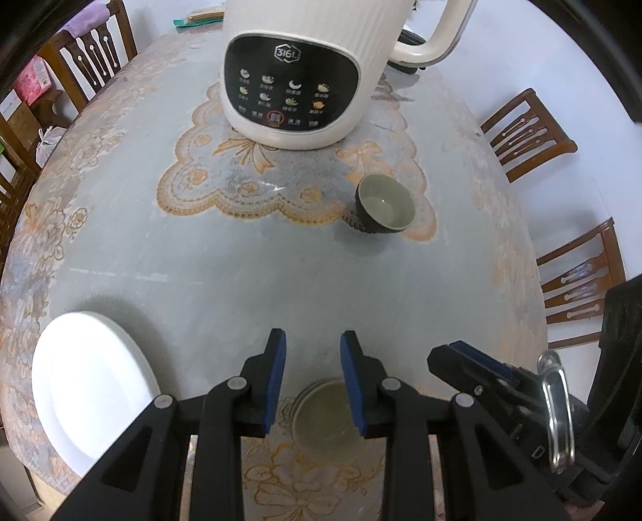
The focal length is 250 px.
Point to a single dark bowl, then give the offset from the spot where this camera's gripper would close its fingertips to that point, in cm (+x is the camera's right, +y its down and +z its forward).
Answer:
(384, 203), offset (7.4, -10.5, 9.9)

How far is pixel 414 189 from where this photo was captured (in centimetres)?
26.3

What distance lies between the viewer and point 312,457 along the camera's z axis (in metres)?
0.156

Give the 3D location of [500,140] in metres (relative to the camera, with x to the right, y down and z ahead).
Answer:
(0.888, -0.620, 0.761)

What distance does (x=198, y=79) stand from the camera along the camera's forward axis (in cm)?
26.0

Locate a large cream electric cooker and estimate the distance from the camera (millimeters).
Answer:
(300, 76), 141 millimeters

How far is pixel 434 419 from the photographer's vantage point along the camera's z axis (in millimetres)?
63

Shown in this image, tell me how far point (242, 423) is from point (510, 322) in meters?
0.338

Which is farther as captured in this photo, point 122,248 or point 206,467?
point 122,248

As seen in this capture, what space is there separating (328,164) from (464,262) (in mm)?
192

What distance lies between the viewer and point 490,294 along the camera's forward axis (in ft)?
0.803

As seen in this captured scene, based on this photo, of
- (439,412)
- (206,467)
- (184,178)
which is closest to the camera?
(206,467)

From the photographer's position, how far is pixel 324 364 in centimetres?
18.3

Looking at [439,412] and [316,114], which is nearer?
[439,412]

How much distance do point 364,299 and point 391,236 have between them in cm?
7.2

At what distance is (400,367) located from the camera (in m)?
0.194

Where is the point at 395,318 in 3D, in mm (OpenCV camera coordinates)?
(75, 40, 207)

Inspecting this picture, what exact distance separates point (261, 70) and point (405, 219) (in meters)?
0.181

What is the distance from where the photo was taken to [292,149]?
232 millimetres
